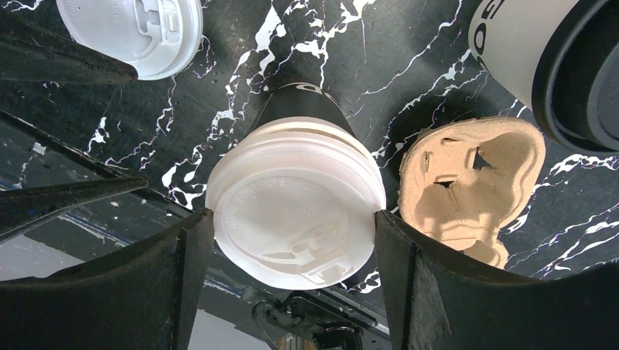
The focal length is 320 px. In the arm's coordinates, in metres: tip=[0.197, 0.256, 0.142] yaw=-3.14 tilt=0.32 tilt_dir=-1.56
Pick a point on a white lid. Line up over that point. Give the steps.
White lid: at (295, 193)
Where the gripper would land: (293, 215)
Gap right in the picture: about 0.001 m
Gap up in the picture: about 0.014 m
Picture right, in the arm's axes = (cos(yaw), sin(yaw)) = (cos(-3.14), sin(-3.14)) = (-1.000, -0.002)
Picture up, in the arm's axes = (-sin(yaw), cos(yaw)) = (0.002, -1.000)
Move = gap right * picture right + gap up * picture up = 0.001 * (-1.000, -0.002) + 0.014 * (0.002, -1.000) = (-0.001, -0.014) m
Target = tip + move = (0.197, 0.256) + (-0.001, -0.014) = (0.196, 0.242) m
Distance to move = sqrt((-0.001)^2 + (-0.014)^2) = 0.014 m
Lined up before the move (within 0.02 m)? 0.014 < 0.02, so yes
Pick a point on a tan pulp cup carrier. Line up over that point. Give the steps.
Tan pulp cup carrier: at (463, 198)
Where the gripper would land: (293, 215)
Gap right in the picture: about 0.145 m
Gap up in the picture: about -0.068 m (measured parallel to the ground, though from here the point appears above the landing spot)
Picture right, in the arm's axes = (cos(yaw), sin(yaw)) = (cos(-3.14), sin(-3.14)) = (-1.000, -0.002)
Picture up, in the arm's axes = (-sin(yaw), cos(yaw)) = (0.002, -1.000)
Move = gap right * picture right + gap up * picture up = 0.145 * (-1.000, -0.002) + (-0.068) * (0.002, -1.000) = (-0.145, 0.068) m
Target = tip + move = (0.197, 0.256) + (-0.145, 0.068) = (0.052, 0.324) m
Distance to move = sqrt((-0.145)^2 + 0.068^2) = 0.160 m
Lined up before the move (within 0.02 m)? 0.160 >= 0.02, so no
